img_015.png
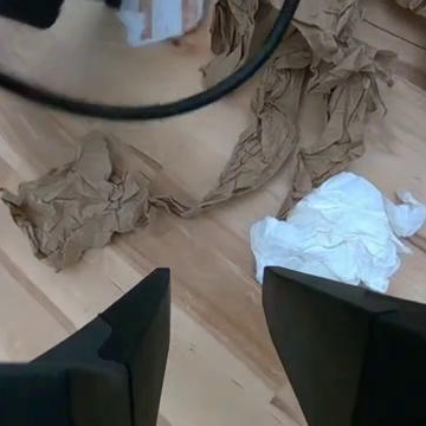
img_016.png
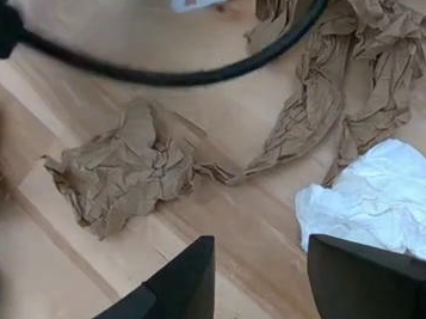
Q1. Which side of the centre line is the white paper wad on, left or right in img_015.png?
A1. right

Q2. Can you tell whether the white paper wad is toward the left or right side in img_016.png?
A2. right

